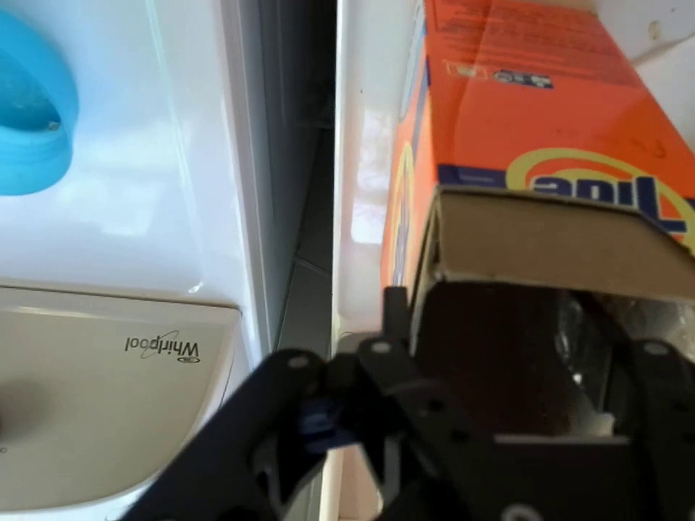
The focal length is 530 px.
the Whirlpool machine seen at [144, 153] depth value - 0.386 m
sensor-to-spot at pixel [102, 35] distance - 0.329 m
the spot at pixel [59, 307] vs the spot at pixel [371, 163] farther - the spot at pixel [59, 307]
the spot at pixel [66, 222] observed depth - 0.440 m
the spot at pixel [350, 98] camera depth - 0.344 m
the spot at pixel [368, 202] distance from lens - 0.402 m
range to the spot at pixel [598, 325] - 0.135 m
